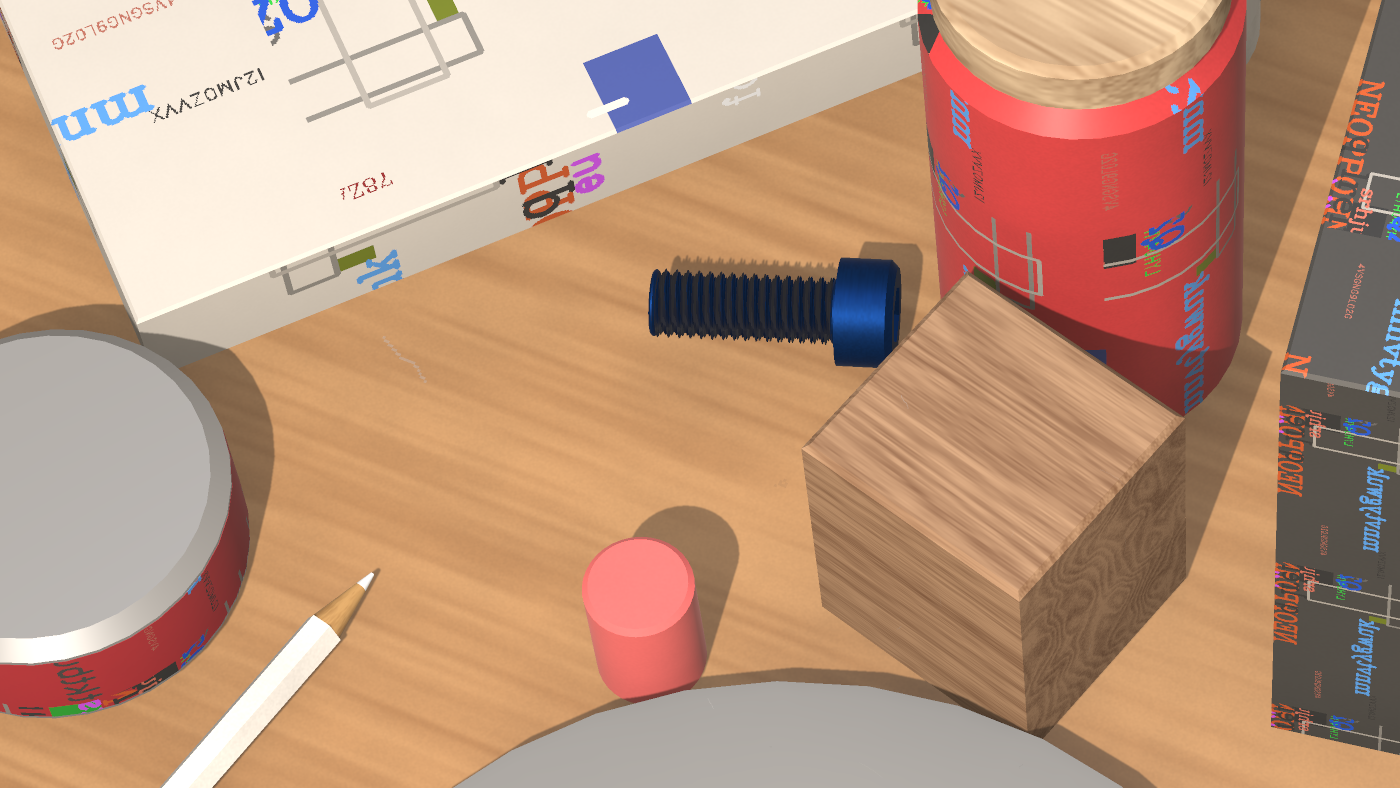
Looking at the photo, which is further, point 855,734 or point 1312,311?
point 855,734

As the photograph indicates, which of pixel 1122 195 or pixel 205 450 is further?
pixel 205 450

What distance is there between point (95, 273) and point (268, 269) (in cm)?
5.5

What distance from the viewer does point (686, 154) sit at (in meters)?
1.236

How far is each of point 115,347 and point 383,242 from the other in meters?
0.069

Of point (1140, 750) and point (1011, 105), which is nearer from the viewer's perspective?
point (1011, 105)

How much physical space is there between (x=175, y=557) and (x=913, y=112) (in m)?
0.212

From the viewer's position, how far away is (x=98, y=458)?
1173 mm

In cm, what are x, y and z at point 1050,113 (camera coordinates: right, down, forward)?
(7.2, -5.7, 107.8)

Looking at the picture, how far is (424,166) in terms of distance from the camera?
1.216 m

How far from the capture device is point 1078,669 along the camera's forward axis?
114.9cm

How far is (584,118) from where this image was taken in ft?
3.999

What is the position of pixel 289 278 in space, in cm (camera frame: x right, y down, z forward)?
(-9.4, -2.7, 121.1)

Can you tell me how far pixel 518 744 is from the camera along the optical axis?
3.833 feet

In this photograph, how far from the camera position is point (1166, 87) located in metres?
1.078

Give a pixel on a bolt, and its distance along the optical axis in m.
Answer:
(787, 308), 1.199 m

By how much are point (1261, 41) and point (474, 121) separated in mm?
187

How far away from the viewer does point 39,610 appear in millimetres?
1155
